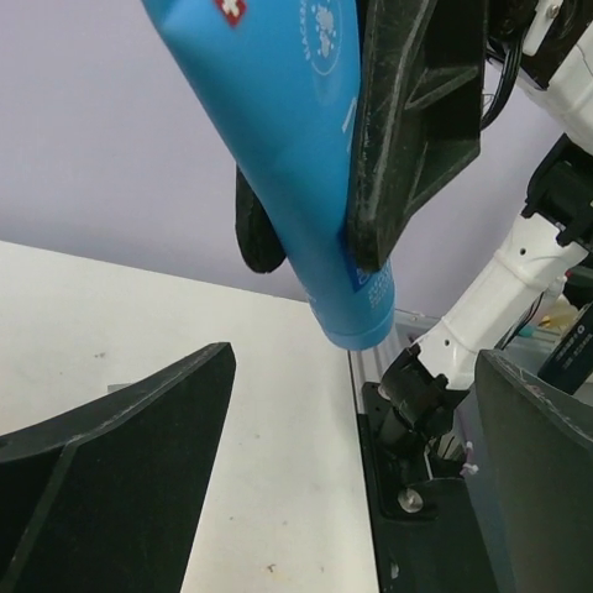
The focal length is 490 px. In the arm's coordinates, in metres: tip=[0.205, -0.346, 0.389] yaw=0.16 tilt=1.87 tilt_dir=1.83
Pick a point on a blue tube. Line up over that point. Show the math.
Blue tube: at (269, 68)
Going straight down, the gripper lands at: (351, 357)
Offset right in the image ≈ -0.035 m
Offset up in the image ≈ -0.047 m (measured parallel to the ground, though from here the point appears above the landing spot)
Image right, in the arm's axes = (cos(yaw), sin(yaw)) = (cos(0.16), sin(0.16)) = (0.987, 0.159)
Image up, in the arm's axes = (-sin(yaw), cos(yaw)) = (-0.159, 0.987)
Move = offset right × image right + offset up × image up = -0.035 × (0.987, 0.159) + (-0.047) × (-0.159, 0.987) = (-0.027, -0.052) m
New position = tip + move = (0.205, -0.346) + (-0.027, -0.052) = (0.178, -0.398) m
Distance to move = √((-0.027)² + (-0.052)²) = 0.059 m
Lined up to begin with (within 0.02 m)? 0.059 ≥ 0.02, so no
